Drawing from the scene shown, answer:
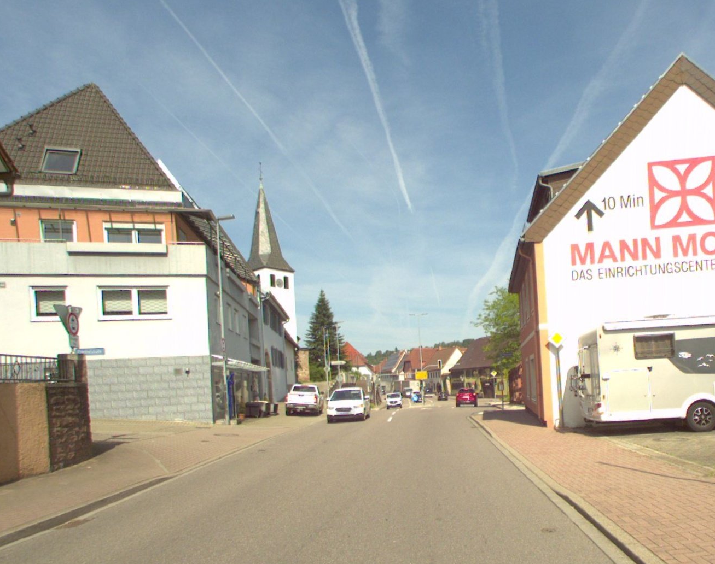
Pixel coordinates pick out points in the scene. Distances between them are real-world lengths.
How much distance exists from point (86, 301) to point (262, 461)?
1279cm

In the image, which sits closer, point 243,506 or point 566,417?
point 243,506

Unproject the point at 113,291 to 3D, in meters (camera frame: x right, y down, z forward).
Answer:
(-8.98, 0.53, 21.64)

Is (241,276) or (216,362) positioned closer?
(216,362)

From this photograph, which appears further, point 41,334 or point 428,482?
point 41,334

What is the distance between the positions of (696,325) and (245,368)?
18.7 metres

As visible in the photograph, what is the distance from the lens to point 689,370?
39.1ft

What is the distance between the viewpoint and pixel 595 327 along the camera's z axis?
1245 centimetres

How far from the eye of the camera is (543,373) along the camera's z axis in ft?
49.4

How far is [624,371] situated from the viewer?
12266mm

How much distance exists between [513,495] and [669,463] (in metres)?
3.12

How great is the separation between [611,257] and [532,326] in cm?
349

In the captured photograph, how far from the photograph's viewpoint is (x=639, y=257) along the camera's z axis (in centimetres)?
1546

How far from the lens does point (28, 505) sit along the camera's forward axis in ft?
26.2

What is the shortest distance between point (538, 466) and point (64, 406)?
9.57m

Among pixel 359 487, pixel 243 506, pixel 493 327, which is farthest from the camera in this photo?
pixel 493 327

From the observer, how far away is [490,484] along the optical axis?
7317mm

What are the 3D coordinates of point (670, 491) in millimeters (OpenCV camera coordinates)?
(3711, 2393, 5530)

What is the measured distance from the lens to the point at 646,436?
11.4m

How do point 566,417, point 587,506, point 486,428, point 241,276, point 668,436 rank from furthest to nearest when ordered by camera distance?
point 241,276 > point 486,428 > point 566,417 > point 668,436 > point 587,506

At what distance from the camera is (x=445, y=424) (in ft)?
65.1

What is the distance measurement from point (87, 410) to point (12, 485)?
8.93ft

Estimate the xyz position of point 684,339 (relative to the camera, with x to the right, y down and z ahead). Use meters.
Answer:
(8.08, 1.33, 12.10)
